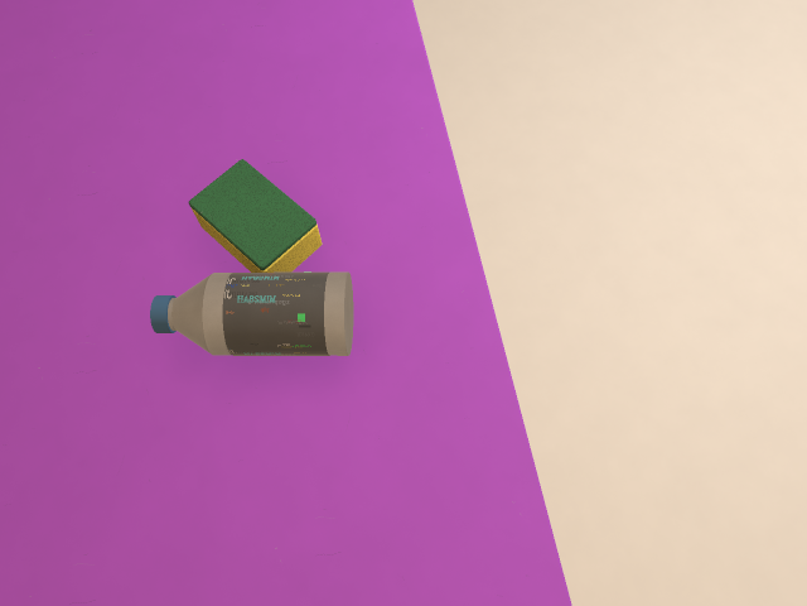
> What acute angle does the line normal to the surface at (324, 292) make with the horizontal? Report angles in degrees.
About 85 deg
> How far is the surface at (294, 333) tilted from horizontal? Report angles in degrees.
About 53 deg
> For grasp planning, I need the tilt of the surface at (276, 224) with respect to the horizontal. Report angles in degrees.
About 0 deg
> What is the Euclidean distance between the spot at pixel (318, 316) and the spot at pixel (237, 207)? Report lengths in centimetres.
About 14 centimeters
